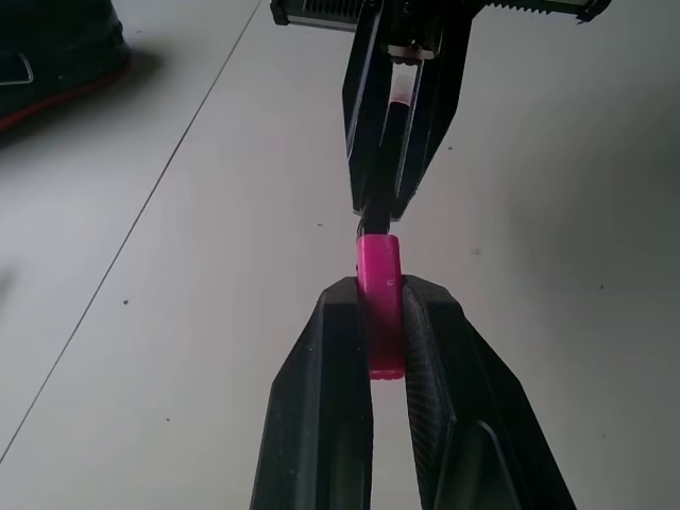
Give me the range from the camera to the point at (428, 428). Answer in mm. Around 68 millimetres
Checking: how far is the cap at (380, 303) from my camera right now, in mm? Around 93 millimetres
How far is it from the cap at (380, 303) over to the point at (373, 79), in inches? Around 2.8 inches
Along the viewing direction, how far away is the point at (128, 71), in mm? Around 374 millimetres
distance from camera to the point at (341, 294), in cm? Around 8.3 centimetres
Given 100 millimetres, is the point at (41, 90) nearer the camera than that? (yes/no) No
